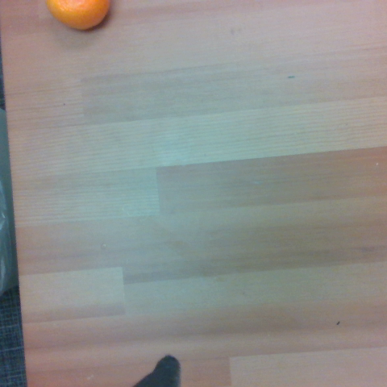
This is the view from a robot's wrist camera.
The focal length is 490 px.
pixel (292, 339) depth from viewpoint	401 millimetres.
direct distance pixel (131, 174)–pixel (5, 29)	164 millimetres.
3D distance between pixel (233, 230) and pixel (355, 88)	153 millimetres.
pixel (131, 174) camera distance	409 millimetres.
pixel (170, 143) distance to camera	409 millimetres.
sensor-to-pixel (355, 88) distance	402 millimetres.
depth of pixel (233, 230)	405 millimetres.
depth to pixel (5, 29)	418 millimetres.
